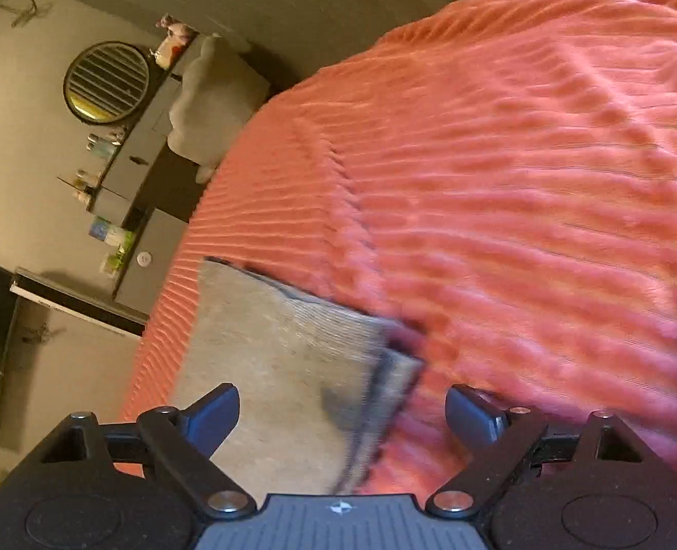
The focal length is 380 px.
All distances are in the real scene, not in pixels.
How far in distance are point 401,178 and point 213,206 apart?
0.39m

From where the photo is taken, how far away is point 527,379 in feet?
0.42

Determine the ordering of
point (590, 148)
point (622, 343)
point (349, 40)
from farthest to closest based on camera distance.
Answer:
point (349, 40) → point (590, 148) → point (622, 343)

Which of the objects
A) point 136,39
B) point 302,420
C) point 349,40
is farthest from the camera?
point 136,39

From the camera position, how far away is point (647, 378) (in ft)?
0.30

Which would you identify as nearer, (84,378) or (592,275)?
(592,275)

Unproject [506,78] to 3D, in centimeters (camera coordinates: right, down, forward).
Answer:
(10.2, -12.4, 19.8)

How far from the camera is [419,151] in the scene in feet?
0.76

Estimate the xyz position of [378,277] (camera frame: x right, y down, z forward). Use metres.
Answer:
(0.022, 0.001, 0.212)

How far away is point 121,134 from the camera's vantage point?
143.9 cm

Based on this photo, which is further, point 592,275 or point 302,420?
point 302,420

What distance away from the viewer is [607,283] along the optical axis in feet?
0.37

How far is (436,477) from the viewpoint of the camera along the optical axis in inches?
5.39

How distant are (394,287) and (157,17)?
1820mm

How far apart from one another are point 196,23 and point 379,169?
156.4 centimetres

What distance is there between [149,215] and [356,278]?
1391 mm

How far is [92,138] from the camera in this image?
55.04 inches

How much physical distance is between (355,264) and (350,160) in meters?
0.10

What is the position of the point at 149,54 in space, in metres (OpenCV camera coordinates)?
(-0.935, -1.118, 1.513)

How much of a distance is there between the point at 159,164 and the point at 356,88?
1.28 meters

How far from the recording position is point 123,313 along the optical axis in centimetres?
151.4

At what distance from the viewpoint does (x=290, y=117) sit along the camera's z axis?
1.436ft

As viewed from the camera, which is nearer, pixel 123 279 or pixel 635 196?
pixel 635 196
